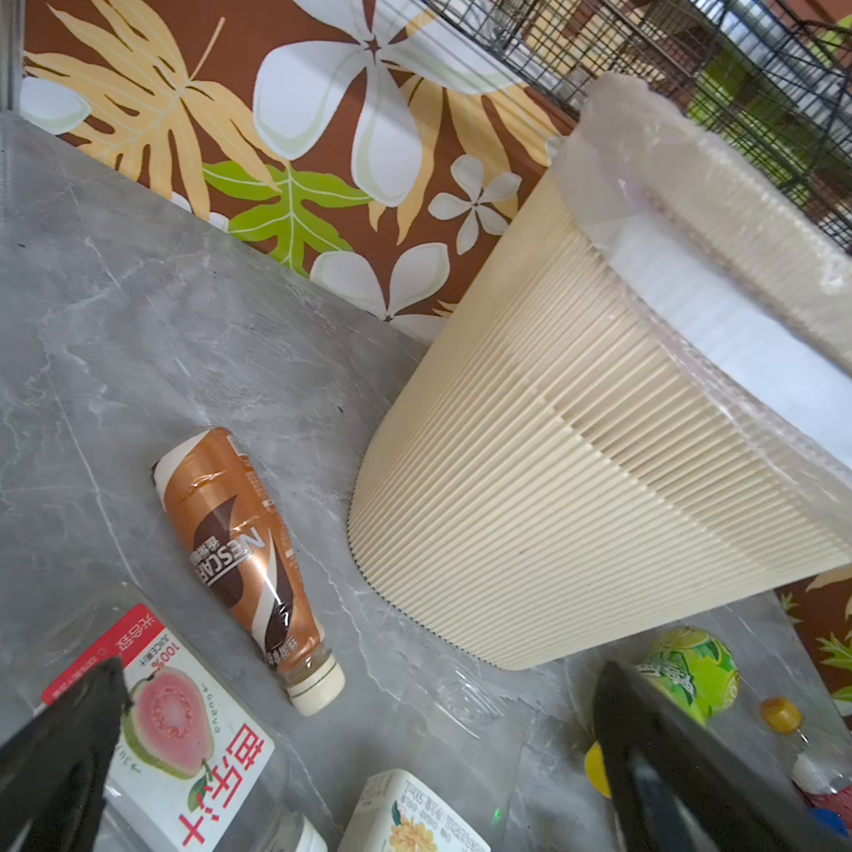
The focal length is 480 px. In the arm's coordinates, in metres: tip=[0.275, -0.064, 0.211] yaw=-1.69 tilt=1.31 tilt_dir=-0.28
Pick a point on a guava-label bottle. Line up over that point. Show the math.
Guava-label bottle: at (179, 738)
Spot straight below the gripper: (160, 814)
Error right in the picture ≈ 0.001 m
Error up in the picture ≈ 0.024 m
Picture right, in the arm's axes = (cos(yaw), sin(yaw)) = (cos(-1.69), sin(-1.69)) = (-0.119, -0.993)
Picture up, in the arm's axes = (-sin(yaw), cos(yaw)) = (0.993, -0.119)
Move = error right * picture right + error up * picture up = 0.001 * (-0.119, -0.993) + 0.024 * (0.993, -0.119) = (0.024, -0.004) m
New position = tip + move = (0.275, -0.064) + (0.024, -0.004) = (0.299, -0.068) m
Length of the move = sqrt(0.024^2 + (-0.004)^2) = 0.024 m
Lined up already (within 0.02 m)? 0.024 >= 0.02, so no
